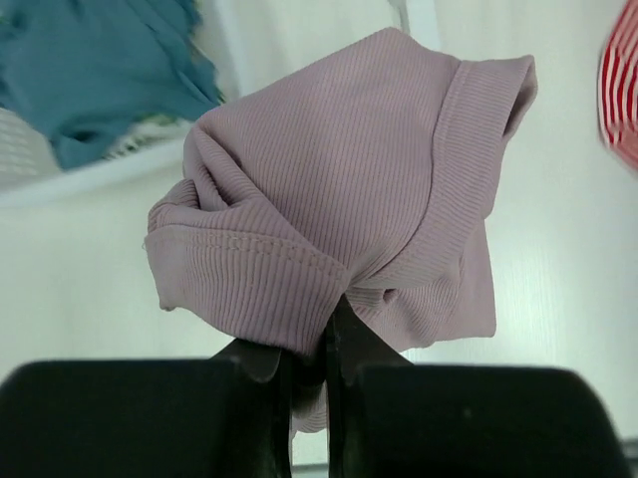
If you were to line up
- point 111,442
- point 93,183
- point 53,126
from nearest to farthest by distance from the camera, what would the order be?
point 111,442, point 93,183, point 53,126

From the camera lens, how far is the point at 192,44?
36.9cm

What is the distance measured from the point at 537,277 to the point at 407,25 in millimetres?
291

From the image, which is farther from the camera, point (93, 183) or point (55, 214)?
point (55, 214)

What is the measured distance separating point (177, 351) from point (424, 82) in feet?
1.17

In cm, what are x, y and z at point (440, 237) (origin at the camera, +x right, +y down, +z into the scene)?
(3.7, -0.2, 11.9)

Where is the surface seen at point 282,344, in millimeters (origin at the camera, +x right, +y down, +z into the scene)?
(-8, 23, 87)

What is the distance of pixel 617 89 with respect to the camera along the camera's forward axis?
405 millimetres

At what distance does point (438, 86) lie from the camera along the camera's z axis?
0.12 meters

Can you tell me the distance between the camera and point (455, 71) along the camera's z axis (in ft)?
0.40

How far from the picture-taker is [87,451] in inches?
1.14

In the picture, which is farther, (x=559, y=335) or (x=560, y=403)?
(x=559, y=335)

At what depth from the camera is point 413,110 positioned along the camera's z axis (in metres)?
0.12

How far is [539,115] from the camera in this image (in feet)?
1.32

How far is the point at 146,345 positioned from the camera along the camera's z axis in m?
0.39

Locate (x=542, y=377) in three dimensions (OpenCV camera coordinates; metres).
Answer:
(0.019, 0.012, 0.033)

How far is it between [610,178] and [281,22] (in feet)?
1.25

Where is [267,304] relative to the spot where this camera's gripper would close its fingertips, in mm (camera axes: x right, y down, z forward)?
(-10, -6, -65)

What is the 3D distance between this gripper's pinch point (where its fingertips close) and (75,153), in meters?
0.28

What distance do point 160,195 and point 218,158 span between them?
30.6cm

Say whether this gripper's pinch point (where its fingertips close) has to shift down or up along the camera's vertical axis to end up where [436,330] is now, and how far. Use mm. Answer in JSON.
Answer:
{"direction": "down", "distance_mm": 20}

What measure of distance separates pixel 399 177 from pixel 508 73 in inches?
2.02

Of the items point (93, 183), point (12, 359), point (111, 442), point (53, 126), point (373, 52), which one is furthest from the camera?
point (12, 359)

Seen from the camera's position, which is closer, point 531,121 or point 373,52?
point 373,52

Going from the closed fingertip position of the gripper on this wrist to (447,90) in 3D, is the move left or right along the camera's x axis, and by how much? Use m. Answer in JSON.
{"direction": "right", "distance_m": 0.042}

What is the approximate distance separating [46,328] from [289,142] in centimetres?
39.6

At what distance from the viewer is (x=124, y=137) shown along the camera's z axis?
1.150 feet
